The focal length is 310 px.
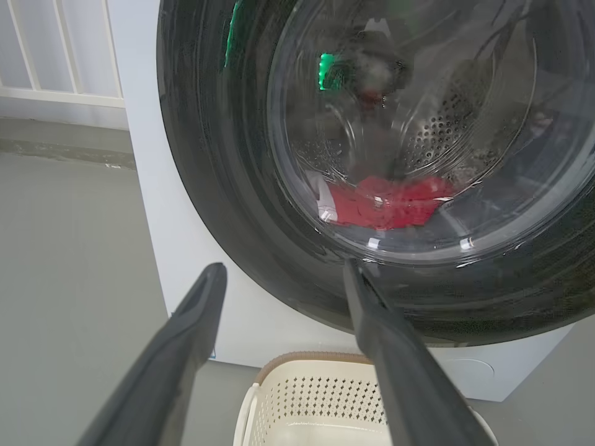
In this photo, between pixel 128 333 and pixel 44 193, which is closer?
pixel 128 333

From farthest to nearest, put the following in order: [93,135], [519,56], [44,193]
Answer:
[93,135]
[44,193]
[519,56]

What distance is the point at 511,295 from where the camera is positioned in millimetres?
320

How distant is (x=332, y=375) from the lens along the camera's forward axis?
1.420ft

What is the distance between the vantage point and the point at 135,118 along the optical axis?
283 millimetres

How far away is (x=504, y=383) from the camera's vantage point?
469mm

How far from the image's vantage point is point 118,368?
498 mm

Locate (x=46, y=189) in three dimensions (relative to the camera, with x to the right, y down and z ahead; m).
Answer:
(-0.745, -0.098, 0.879)

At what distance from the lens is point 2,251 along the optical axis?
0.673m

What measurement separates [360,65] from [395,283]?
23.2cm

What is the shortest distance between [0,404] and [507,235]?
727 mm

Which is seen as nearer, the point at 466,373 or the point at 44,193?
the point at 466,373

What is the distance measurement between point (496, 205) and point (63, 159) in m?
1.258

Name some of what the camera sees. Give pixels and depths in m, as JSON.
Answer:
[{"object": "drum", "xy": [444, 124], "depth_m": 0.313}]

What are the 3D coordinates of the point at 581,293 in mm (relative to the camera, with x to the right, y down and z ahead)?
(278, 69, 292)

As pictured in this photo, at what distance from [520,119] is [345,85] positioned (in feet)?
0.572

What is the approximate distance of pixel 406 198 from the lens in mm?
361

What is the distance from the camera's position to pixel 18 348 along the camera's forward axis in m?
0.504
